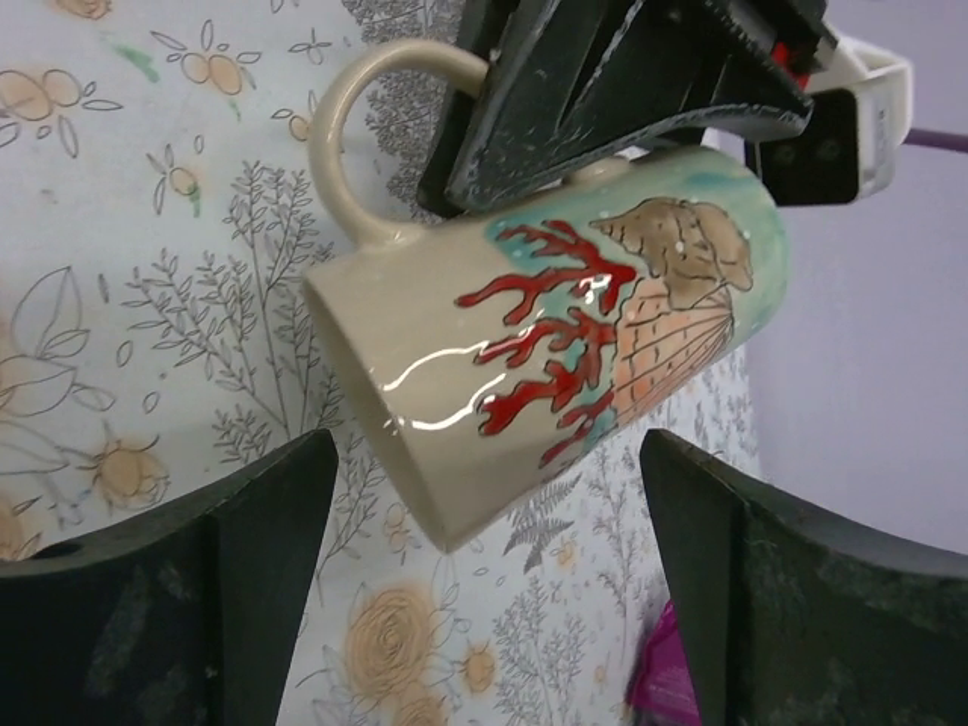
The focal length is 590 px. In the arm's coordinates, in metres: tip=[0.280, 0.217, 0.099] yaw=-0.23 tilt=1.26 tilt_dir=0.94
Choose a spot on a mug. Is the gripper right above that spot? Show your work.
Mug: at (495, 341)
Going straight down, the gripper lands at: (482, 446)
Gap right in the picture ≈ -0.012 m (as if seen from straight overhead; perspective puts the point's pixel right of the landing spot)
Gap up in the picture ≈ 0.023 m
Picture right, in the arm's axes = (cos(yaw), sin(yaw)) = (cos(-0.23), sin(-0.23)) = (0.974, -0.228)
Picture up, in the arm's axes = (-sin(yaw), cos(yaw)) = (0.228, 0.974)
Move = gap right × picture right + gap up × picture up = -0.012 × (0.974, -0.228) + 0.023 × (0.228, 0.974) = (-0.006, 0.025) m
Goal = tip + move = (0.280, 0.217) + (-0.006, 0.025) = (0.274, 0.242) m
Distance to move = √((-0.006)² + 0.025²) = 0.026 m
Lined up (within 0.02 m)? 0.026 ≥ 0.02, so no
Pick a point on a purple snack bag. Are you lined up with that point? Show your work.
Purple snack bag: at (663, 696)
Going straight down, the gripper lands at: (482, 446)
Gap right in the picture ≈ 0.233 m
Gap up in the picture ≈ -0.130 m
Picture right, in the arm's axes = (cos(yaw), sin(yaw)) = (cos(-0.23), sin(-0.23)) = (0.974, -0.228)
Picture up, in the arm's axes = (-sin(yaw), cos(yaw)) = (0.228, 0.974)
Move = gap right × picture right + gap up × picture up = 0.233 × (0.974, -0.228) + (-0.130) × (0.228, 0.974) = (0.197, -0.180) m
Goal = tip + move = (0.280, 0.217) + (0.197, -0.180) = (0.477, 0.037) m
Distance to move = √(0.197² + (-0.180)²) = 0.267 m
Lined up (within 0.02 m)? 0.267 ≥ 0.02, so no
